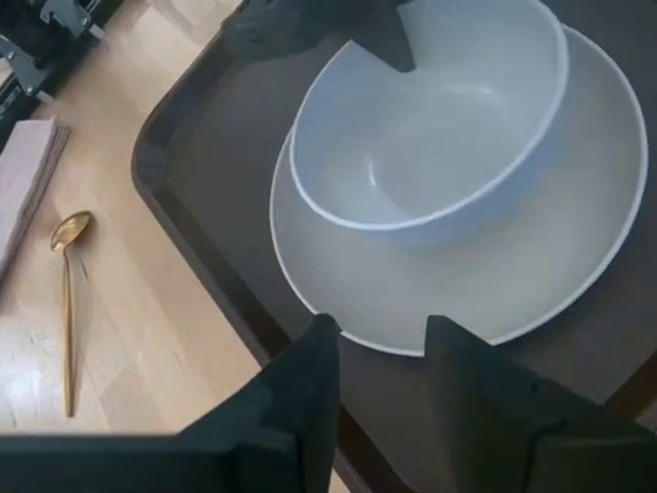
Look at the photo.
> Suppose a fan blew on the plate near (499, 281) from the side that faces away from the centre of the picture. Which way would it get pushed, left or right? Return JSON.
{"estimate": "left"}
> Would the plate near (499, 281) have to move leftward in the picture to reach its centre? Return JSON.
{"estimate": "yes"}
